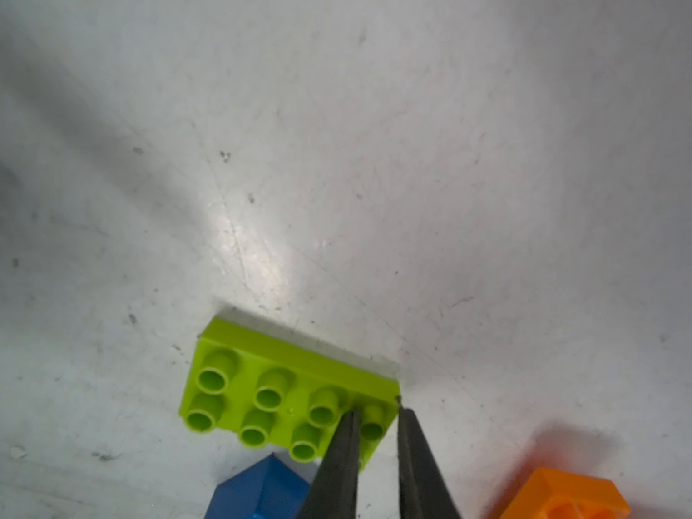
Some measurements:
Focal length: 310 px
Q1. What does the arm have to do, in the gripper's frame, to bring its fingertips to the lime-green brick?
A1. left by 3.4 cm / up by 1.5 cm / forward by 0.1 cm

